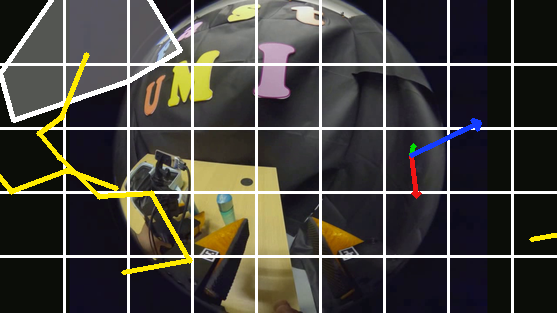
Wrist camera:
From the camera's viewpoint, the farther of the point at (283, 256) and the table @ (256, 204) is the table @ (256, 204).
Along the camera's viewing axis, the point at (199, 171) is 65.9 centimetres out.
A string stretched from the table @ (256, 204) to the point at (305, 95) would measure 59.0 centimetres.
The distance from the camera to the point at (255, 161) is 75.4 centimetres.
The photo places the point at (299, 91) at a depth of 57.1 centimetres.
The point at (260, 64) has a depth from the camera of 48.5 centimetres.
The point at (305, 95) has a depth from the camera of 58.1 centimetres.
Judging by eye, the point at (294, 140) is 70.0 centimetres from the camera.
